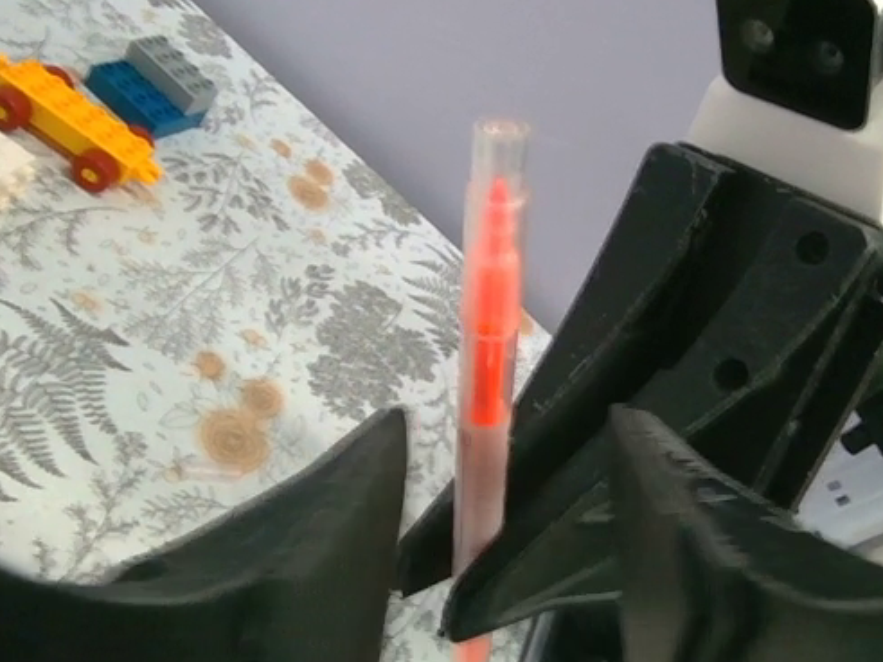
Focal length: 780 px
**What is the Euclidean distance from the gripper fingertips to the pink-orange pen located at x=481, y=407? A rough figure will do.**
2 centimetres

